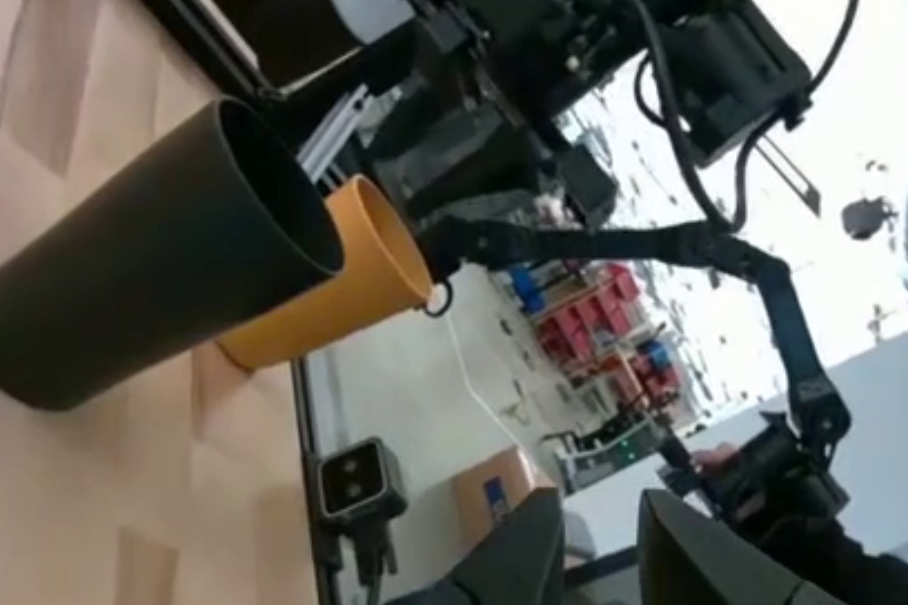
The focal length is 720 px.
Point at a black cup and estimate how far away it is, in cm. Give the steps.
Location: (143, 259)
Opposite edges: (89, 199), (192, 344)
Size in the image = √((192 − 89)² + (344 − 199)²) = 178 px
Physical size ≈ 6.4 cm
Depth = focal length × physical size ÷ size in the image = 720 × 6.4 ÷ 178 = 25.9 cm
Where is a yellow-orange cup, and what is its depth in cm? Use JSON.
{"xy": [357, 292], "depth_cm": 42.3}
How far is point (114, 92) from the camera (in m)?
0.476
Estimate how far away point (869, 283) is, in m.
3.864
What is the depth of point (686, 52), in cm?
41.6
